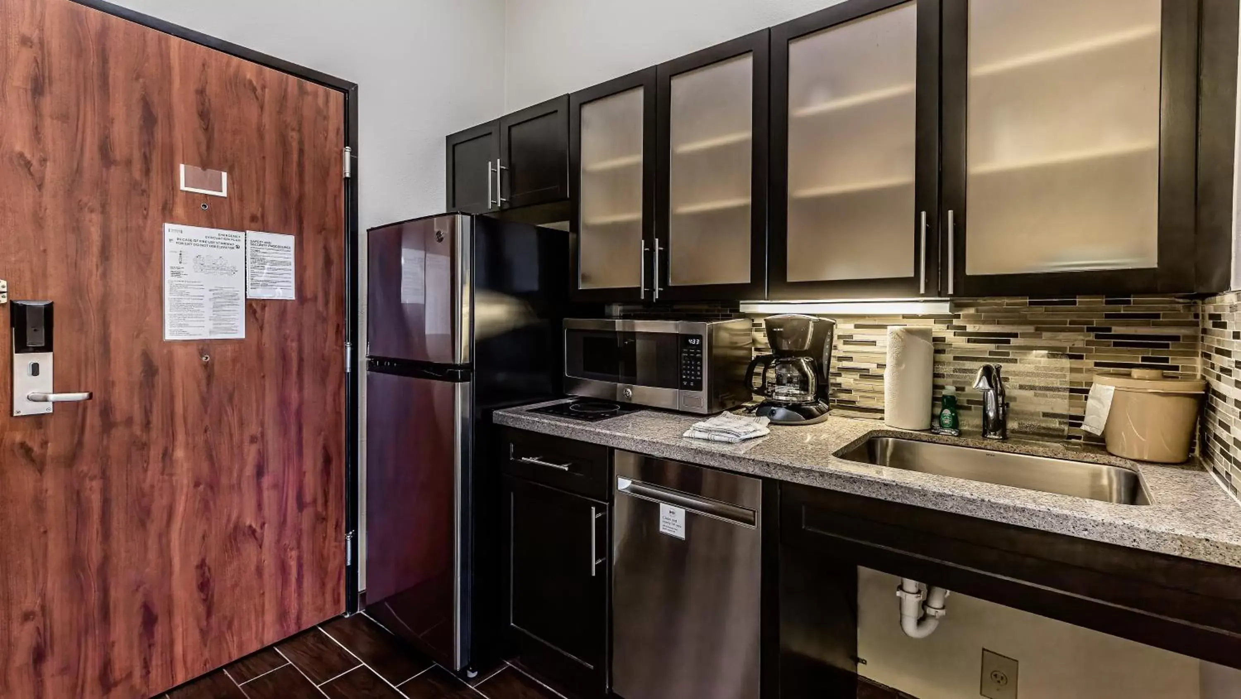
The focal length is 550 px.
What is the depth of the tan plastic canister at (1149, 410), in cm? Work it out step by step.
Opposite edges: (1094, 382), (1205, 382)
Physical size ≈ 26.1 cm
Apparent size = 1205 - 1094 = 111 px
Depth = focal length * physical size / apparent size = 550 * 26.1 / 111 = 129.3 cm
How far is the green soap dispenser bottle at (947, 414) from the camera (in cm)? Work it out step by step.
Opposite edges: (947, 387), (947, 435)
Physical size ≈ 14.6 cm
Apparent size = 435 - 387 = 48 px
Depth = focal length * physical size / apparent size = 550 * 14.6 / 48 = 167.3 cm
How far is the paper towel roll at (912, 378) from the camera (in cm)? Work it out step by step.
Opposite edges: (909, 326), (907, 429)
Physical size ≈ 31.5 cm
Apparent size = sqrt((909 - 907)^2 + (429 - 326)^2) = 103 px
Depth = focal length * physical size / apparent size = 550 * 31.5 / 103 = 168.2 cm
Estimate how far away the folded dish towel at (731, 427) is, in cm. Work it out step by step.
Opposite edges: (692, 424), (768, 433)
Physical size ≈ 21.7 cm
Apparent size = sqrt((768 - 692)^2 + (433 - 424)^2) = 77 px
Depth = focal length * physical size / apparent size = 550 * 21.7 / 77 = 155.0 cm
